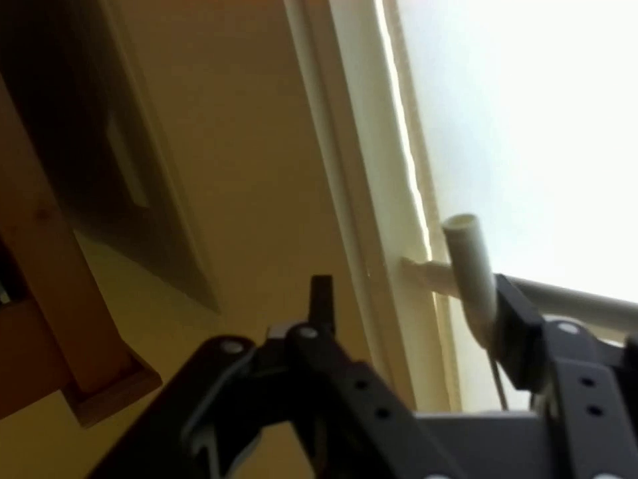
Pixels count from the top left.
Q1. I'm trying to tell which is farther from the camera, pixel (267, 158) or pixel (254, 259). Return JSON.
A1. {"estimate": "pixel (254, 259)"}

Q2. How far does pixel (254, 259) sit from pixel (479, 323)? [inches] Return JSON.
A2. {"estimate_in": 6.0}

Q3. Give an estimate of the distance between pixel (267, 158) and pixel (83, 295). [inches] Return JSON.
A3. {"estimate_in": 8.5}

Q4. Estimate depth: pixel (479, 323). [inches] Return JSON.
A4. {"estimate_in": 6.1}

